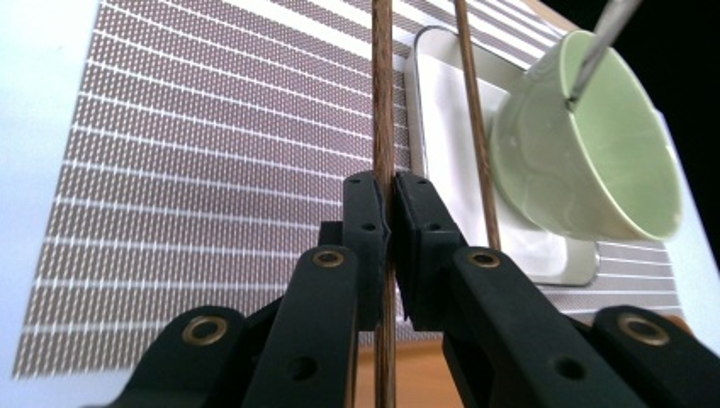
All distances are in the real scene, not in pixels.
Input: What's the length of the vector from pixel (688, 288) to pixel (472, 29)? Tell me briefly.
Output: roughly 0.326 metres
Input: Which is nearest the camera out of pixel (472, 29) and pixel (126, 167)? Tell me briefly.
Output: Pixel (126, 167) sits closer.
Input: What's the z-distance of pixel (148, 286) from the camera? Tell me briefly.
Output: It's 0.119 metres away.
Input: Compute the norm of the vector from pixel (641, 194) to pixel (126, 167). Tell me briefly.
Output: Somewhere around 0.274 metres.
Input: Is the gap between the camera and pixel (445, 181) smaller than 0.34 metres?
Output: Yes
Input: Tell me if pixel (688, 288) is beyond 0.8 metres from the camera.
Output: No
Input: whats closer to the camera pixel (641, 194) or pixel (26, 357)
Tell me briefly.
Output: Looks like pixel (26, 357).
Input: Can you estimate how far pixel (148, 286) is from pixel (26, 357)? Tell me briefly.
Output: roughly 0.033 metres
